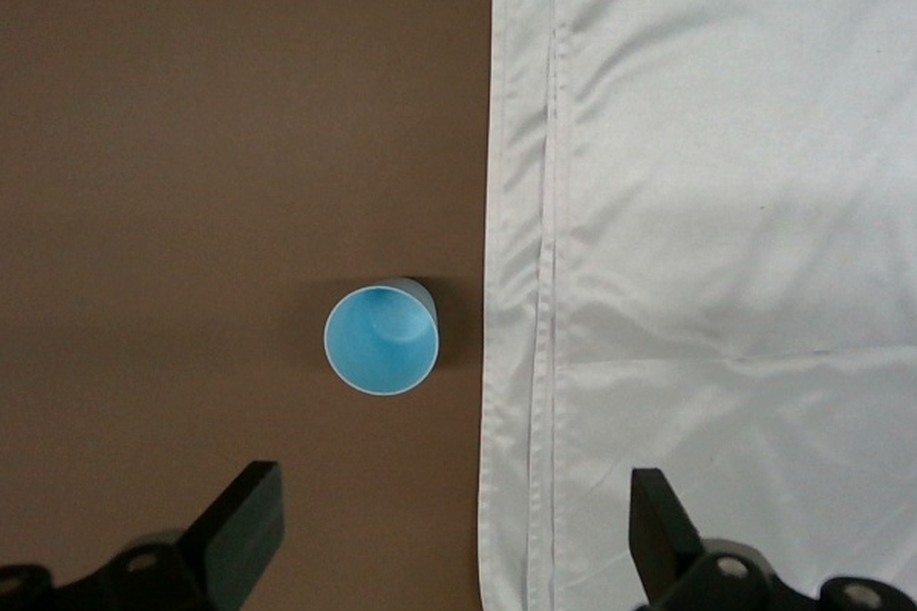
Measured sideways from the fingers, the position of the cloth near (732, 187) is 19.5 cm to the right.
The gap from the gripper tips to the blue cup near (383, 328) is around 32.5 cm.
Along the tool axis, the cloth near (732, 187) sits beyond the tool tip by 30.6 cm.
Aligning the fingers with the cloth near (732, 187), as seen in the wrist camera, takes a vertical move of 10.0 cm up.
